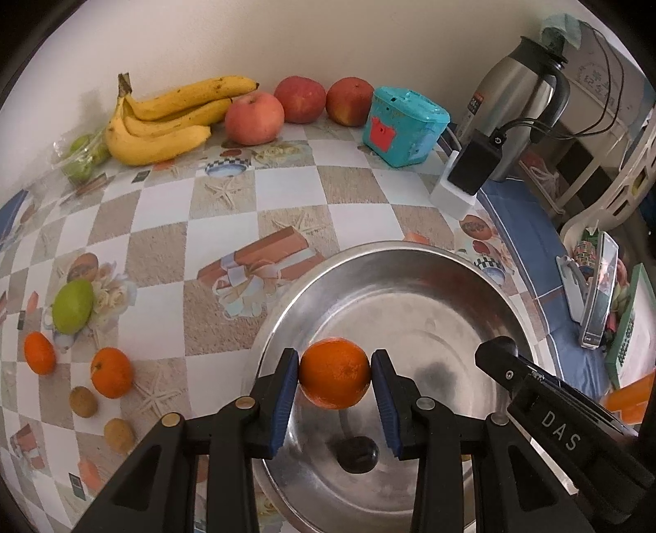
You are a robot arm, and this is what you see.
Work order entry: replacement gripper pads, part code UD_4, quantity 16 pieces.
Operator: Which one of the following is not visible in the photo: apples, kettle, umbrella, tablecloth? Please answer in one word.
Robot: Umbrella
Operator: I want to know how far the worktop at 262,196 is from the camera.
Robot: 0.235 m
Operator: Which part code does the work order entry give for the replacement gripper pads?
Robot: The part code given for the replacement gripper pads is UD_4.
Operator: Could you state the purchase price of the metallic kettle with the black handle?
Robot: The price of the kettle cannot be determined from the photo.
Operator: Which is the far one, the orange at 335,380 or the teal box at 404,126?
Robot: the teal box
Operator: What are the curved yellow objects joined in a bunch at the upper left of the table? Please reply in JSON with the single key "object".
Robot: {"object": "bananas"}
